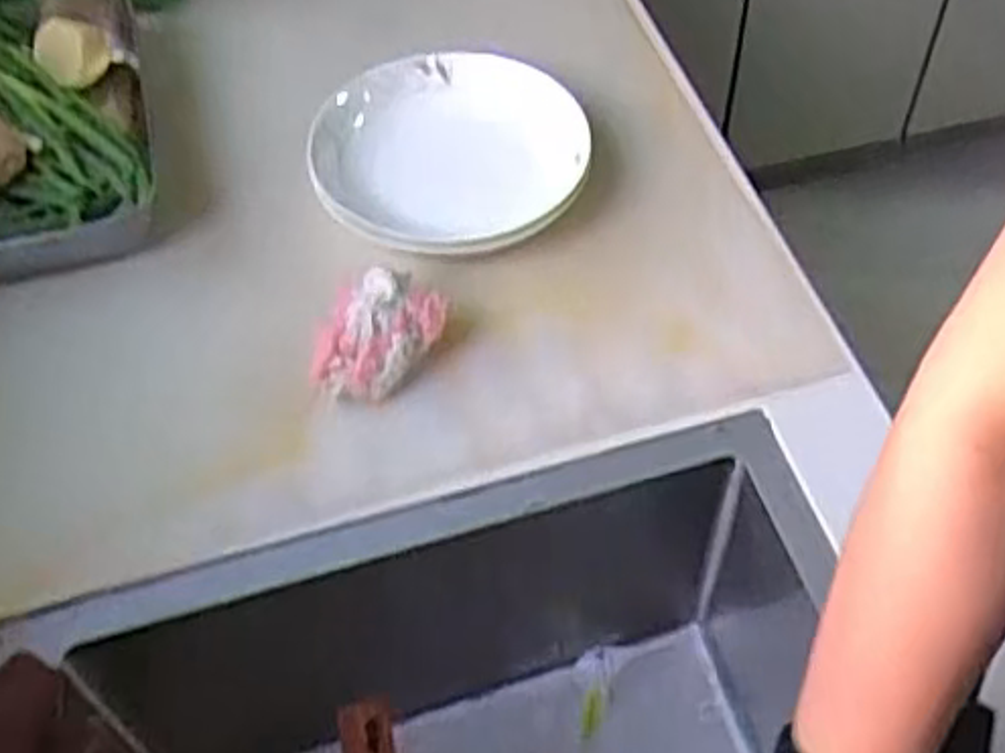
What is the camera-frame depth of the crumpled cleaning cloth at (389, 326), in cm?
64.8
